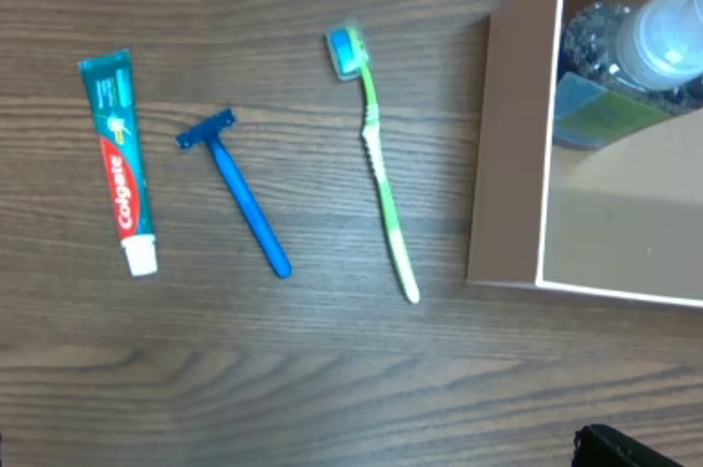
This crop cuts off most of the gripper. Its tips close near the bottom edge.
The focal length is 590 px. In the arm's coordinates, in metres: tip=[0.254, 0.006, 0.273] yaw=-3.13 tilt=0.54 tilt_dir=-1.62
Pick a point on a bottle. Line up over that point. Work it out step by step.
Bottle: at (640, 69)
Where the gripper would land: (271, 326)
Offset right in the image ≈ 0.171 m
Offset up in the image ≈ 0.129 m
Image right, in the arm's axes = (cos(yaw), sin(yaw)) = (cos(-3.13), sin(-3.13)) = (-1.000, -0.012)
Image up, in the arm's axes = (-sin(yaw), cos(yaw)) = (0.012, -1.000)
Move = offset right × image right + offset up × image up = 0.171 × (-1.000, -0.012) + 0.129 × (0.012, -1.000) = (-0.169, -0.131) m
New position = tip + move = (0.254, 0.006) + (-0.169, -0.131) = (0.085, -0.125) m
Distance to move = √((-0.169)² + (-0.131)²) = 0.214 m
Lined up before the move (within 0.02 m)? 0.214 ≥ 0.02, so no
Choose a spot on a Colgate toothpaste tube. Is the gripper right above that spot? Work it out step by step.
Colgate toothpaste tube: at (105, 72)
Where the gripper would land: (271, 326)
Offset right in the image ≈ -0.110 m
Offset up in the image ≈ 0.162 m
Image right, in the arm's axes = (cos(yaw), sin(yaw)) = (cos(-3.13), sin(-3.13)) = (-1.000, -0.012)
Image up, in the arm's axes = (-sin(yaw), cos(yaw)) = (0.012, -1.000)
Move = offset right × image right + offset up × image up = -0.110 × (-1.000, -0.012) + 0.162 × (0.012, -1.000) = (0.112, -0.161) m
New position = tip + move = (0.254, 0.006) + (0.112, -0.161) = (0.366, -0.155) m
Distance to move = √(0.112² + (-0.161)²) = 0.196 m
Lined up (within 0.02 m)? 0.196 ≥ 0.02, so no
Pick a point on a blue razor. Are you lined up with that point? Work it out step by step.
Blue razor: at (205, 132)
Where the gripper would land: (271, 326)
Offset right in the image ≈ -0.044 m
Offset up in the image ≈ 0.124 m
Image right, in the arm's axes = (cos(yaw), sin(yaw)) = (cos(-3.13), sin(-3.13)) = (-1.000, -0.012)
Image up, in the arm's axes = (-sin(yaw), cos(yaw)) = (0.012, -1.000)
Move = offset right × image right + offset up × image up = -0.044 × (-1.000, -0.012) + 0.124 × (0.012, -1.000) = (0.045, -0.123) m
New position = tip + move = (0.254, 0.006) + (0.045, -0.123) = (0.299, -0.117) m
Distance to move = √(0.045² + (-0.123)²) = 0.131 m
Lined up (within 0.02 m)? 0.131 ≥ 0.02, so no
